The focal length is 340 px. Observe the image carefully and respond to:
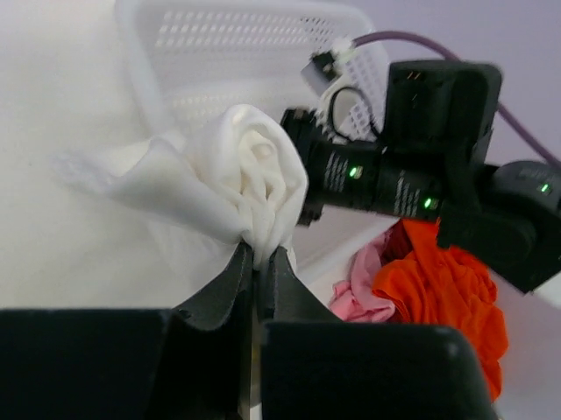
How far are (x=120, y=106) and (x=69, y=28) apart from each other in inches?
3.19

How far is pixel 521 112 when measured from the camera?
1.493 ft

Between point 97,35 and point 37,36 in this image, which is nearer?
point 37,36

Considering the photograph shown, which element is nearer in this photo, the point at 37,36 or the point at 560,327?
the point at 37,36

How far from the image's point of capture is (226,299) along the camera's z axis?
0.086m

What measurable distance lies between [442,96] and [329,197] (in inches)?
4.45

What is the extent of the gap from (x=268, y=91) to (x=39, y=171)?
279 millimetres

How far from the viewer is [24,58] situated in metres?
0.287

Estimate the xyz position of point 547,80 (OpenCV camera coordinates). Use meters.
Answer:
(0.335, -0.166, 0.424)

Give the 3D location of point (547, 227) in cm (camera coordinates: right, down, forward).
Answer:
(15.9, 0.9, 20.1)

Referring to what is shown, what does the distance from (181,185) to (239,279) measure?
0.158 ft

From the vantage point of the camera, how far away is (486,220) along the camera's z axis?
0.212 metres

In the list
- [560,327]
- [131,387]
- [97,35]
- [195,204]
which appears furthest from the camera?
[560,327]

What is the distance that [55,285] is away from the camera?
0.874 ft

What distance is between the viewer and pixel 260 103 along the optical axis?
43.2 cm

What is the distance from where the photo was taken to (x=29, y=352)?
3.1 cm

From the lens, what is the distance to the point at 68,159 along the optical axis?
0.953 feet
